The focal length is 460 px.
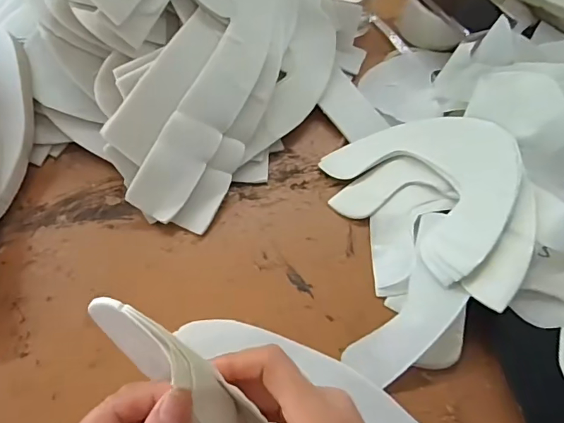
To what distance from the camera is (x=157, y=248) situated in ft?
1.535

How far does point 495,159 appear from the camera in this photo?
0.497 metres

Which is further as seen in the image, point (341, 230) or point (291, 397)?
point (341, 230)

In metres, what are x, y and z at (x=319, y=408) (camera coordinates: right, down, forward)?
(0.017, 0.097, 0.242)

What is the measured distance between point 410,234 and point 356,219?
0.180ft

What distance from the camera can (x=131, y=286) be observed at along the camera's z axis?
17.55 inches

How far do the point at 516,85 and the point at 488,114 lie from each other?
0.044 metres

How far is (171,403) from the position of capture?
244 millimetres

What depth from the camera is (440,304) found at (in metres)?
0.432

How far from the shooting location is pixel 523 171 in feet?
1.604

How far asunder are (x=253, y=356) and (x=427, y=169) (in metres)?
0.328

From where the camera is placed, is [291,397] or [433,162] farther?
[433,162]

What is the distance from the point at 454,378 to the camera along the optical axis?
0.428 meters

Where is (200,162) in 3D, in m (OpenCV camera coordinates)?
(-0.087, -0.052, 0.477)

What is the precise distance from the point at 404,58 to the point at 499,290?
0.337 m

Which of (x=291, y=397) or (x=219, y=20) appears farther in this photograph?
(x=219, y=20)

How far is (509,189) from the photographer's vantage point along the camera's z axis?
0.471 m

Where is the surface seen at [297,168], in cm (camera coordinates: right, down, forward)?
(1.6, -5.0, 53.3)

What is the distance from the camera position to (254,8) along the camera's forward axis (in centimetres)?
49.6

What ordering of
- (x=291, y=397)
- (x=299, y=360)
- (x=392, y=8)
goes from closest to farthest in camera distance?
(x=291, y=397) < (x=299, y=360) < (x=392, y=8)

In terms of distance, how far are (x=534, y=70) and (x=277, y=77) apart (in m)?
0.290

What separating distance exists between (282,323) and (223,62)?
272mm

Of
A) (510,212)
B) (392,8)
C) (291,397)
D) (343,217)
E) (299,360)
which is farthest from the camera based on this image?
(392,8)
